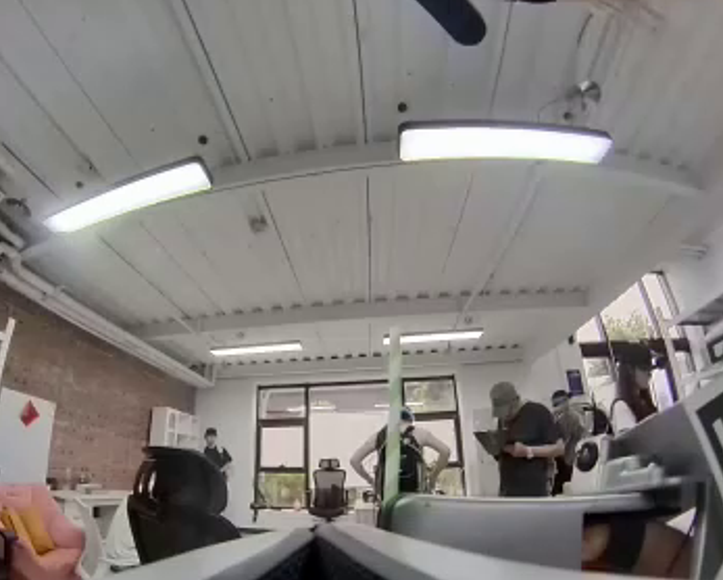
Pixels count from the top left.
pixel (488,376) compared to pixel (528,405), nearer: pixel (528,405)
extra camera distance pixel (430,416) compared to pixel (294,176): 2.2 m
farther from camera (pixel (153,272) vs pixel (574,301)): pixel (574,301)
pixel (153,272) / pixel (294,176) distance: 1.7 m
dist pixel (528,405) to pixel (430,416): 2.5 m
pixel (278,111) z distance from camera: 1.5 m
pixel (574,301) → pixel (278,111) length: 3.1 m
